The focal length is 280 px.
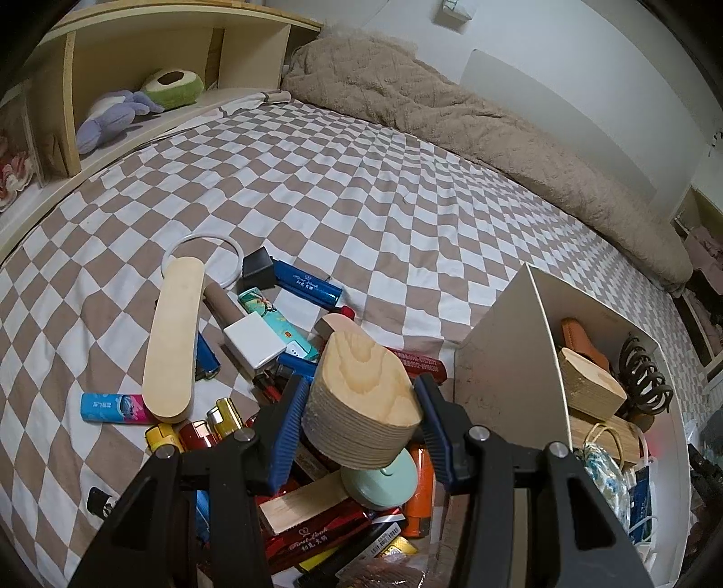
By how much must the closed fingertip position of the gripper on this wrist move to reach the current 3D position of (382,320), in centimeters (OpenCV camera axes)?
(2.3, -2.6, 12.3)

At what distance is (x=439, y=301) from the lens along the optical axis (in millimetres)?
292

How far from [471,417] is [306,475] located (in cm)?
12.3

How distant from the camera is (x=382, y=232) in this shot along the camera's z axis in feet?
1.13

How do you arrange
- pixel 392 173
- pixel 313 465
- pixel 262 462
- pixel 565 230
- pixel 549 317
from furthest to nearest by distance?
pixel 565 230
pixel 392 173
pixel 549 317
pixel 313 465
pixel 262 462

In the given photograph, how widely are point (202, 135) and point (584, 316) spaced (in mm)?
629

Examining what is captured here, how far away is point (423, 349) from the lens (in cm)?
24.2

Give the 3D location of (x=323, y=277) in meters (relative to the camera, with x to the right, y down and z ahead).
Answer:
(-0.034, -0.032, 0.267)

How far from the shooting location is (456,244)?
14.86 inches

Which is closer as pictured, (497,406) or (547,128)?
(497,406)

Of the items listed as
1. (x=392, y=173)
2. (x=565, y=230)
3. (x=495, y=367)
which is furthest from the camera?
(x=565, y=230)

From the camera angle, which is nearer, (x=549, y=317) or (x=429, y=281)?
(x=549, y=317)

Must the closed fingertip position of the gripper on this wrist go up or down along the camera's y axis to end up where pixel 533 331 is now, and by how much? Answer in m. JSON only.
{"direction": "up", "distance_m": 0.022}

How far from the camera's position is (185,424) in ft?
0.46

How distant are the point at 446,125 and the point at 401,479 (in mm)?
872

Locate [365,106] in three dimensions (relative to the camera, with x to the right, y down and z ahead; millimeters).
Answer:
(20, -585, 643)

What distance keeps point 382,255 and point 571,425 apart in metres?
0.26

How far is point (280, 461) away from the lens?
0.231ft

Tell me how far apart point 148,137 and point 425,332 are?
22.20 inches

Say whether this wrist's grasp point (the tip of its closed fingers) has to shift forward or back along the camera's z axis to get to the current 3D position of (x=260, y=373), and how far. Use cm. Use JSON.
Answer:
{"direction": "forward", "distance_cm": 4.8}

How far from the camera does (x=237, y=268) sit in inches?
9.32

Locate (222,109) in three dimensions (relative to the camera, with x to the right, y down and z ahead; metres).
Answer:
(-0.311, -0.460, 0.454)

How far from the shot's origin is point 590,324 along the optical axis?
0.637 feet

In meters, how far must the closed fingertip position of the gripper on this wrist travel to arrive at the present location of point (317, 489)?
0.07

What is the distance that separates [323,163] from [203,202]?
0.742 ft

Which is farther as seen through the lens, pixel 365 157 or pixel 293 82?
pixel 293 82

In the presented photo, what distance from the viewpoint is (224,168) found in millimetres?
334
